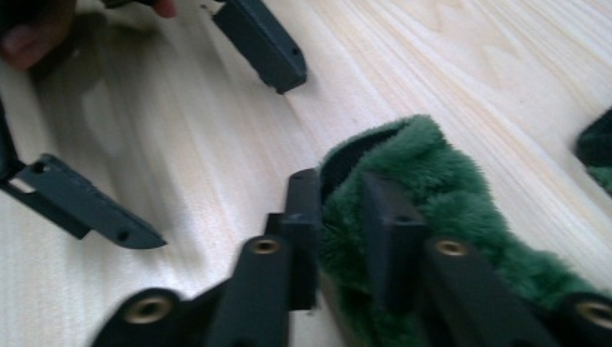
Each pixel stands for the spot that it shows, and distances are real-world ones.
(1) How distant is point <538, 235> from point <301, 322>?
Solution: about 8.8 cm
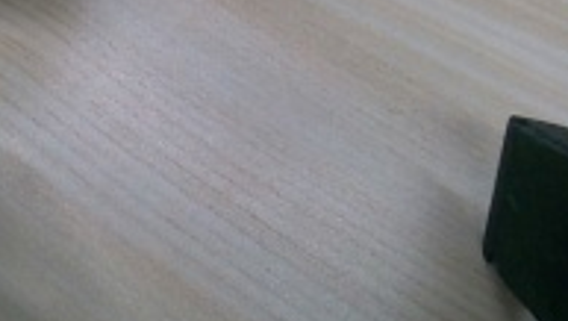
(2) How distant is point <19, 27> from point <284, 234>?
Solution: about 6.0 cm
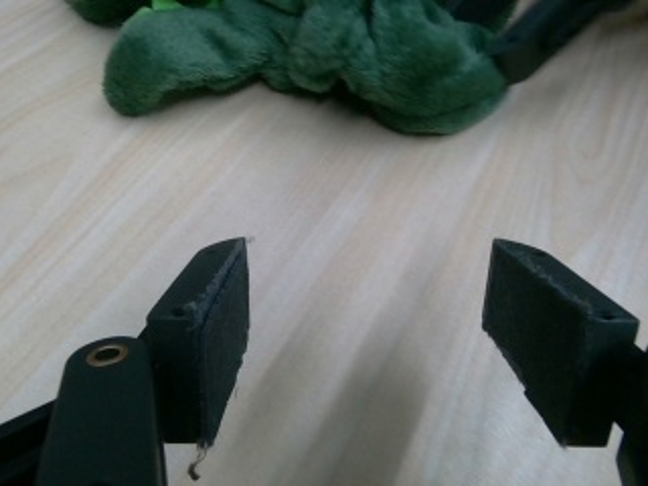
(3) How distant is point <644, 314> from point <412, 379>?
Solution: about 8.2 cm
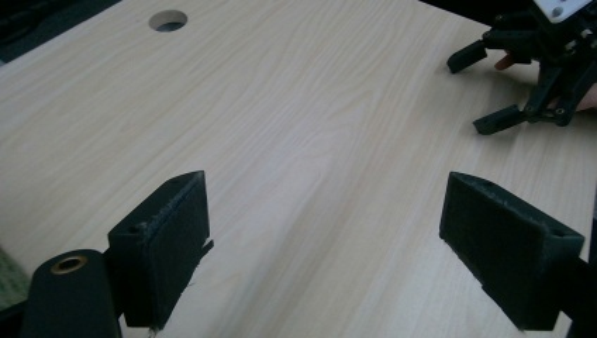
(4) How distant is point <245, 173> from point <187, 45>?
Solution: about 20.1 cm
